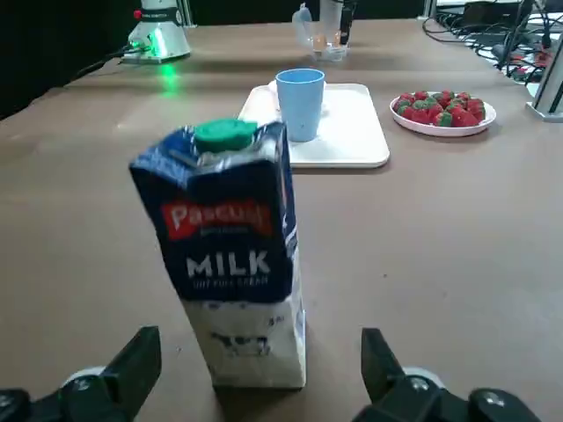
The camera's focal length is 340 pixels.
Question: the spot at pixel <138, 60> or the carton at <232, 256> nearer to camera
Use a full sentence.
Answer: Of the spot at pixel <138, 60> and the carton at <232, 256>, the shallower in depth is the carton at <232, 256>.

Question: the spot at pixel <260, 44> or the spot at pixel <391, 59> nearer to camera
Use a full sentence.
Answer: Of the spot at pixel <260, 44> and the spot at pixel <391, 59>, the shallower in depth is the spot at pixel <391, 59>.

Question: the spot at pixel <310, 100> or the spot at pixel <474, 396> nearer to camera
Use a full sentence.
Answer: Of the spot at pixel <310, 100> and the spot at pixel <474, 396>, the shallower in depth is the spot at pixel <474, 396>.

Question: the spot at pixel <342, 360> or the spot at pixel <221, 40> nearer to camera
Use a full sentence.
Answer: Of the spot at pixel <342, 360> and the spot at pixel <221, 40>, the shallower in depth is the spot at pixel <342, 360>.

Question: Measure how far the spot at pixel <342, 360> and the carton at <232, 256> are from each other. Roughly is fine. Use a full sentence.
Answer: Taking depth into account, the spot at pixel <342, 360> and the carton at <232, 256> are 0.16 m apart.

